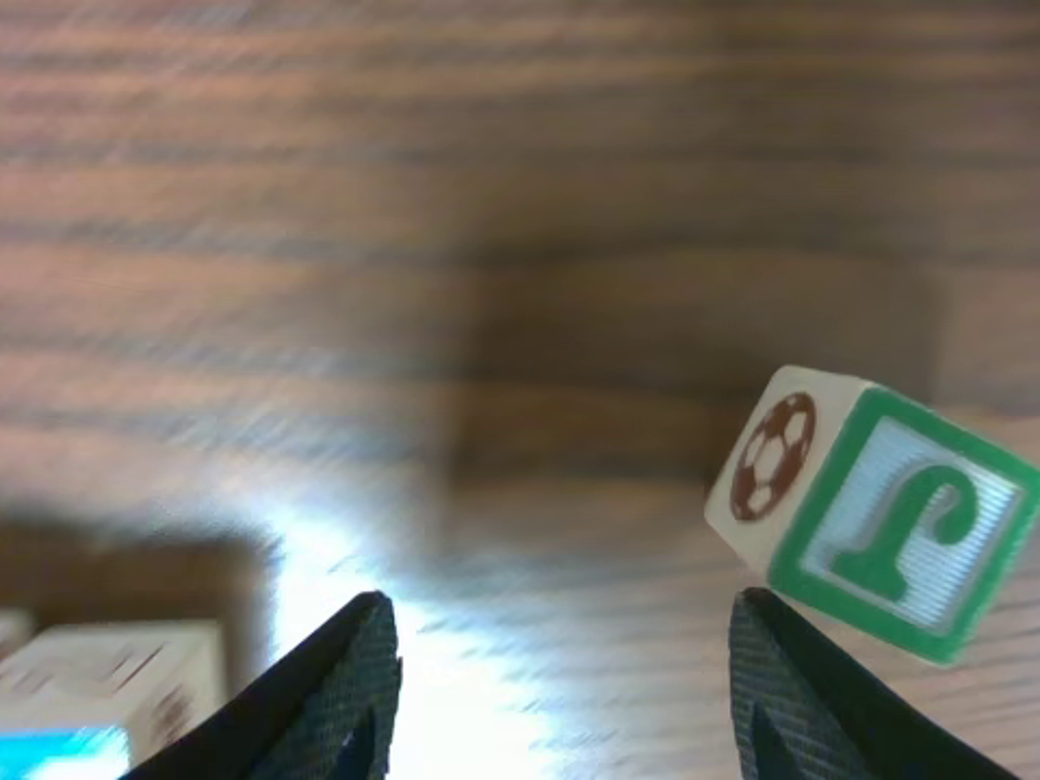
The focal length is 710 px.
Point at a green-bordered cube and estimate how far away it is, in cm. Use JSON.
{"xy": [874, 505], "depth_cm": 9.0}
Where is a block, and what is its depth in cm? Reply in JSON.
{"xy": [102, 692], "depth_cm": 9.7}
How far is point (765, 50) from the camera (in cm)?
11.3
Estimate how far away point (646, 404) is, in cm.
11.8
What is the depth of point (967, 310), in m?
0.119
